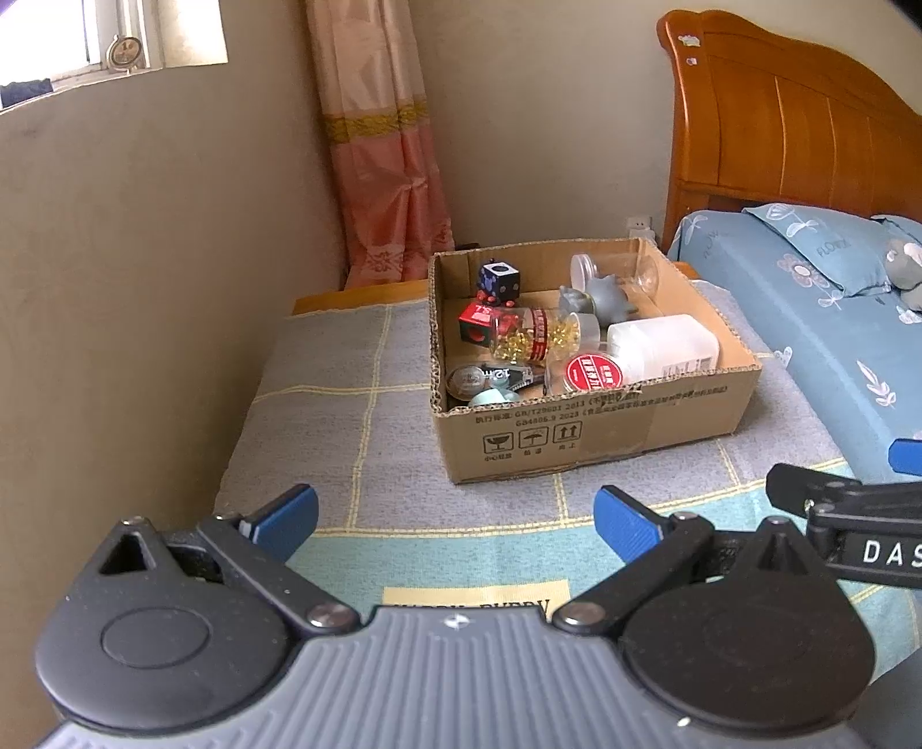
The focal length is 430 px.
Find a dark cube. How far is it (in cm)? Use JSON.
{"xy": [499, 281], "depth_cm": 41.6}
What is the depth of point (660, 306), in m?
0.434
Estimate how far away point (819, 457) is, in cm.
28.1
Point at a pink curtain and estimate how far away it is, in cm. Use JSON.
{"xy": [386, 173], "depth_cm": 83.9}
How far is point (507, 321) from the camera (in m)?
0.378
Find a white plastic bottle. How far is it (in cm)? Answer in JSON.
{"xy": [663, 346], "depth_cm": 31.7}
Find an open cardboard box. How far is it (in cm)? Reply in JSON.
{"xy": [600, 438], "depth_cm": 29.5}
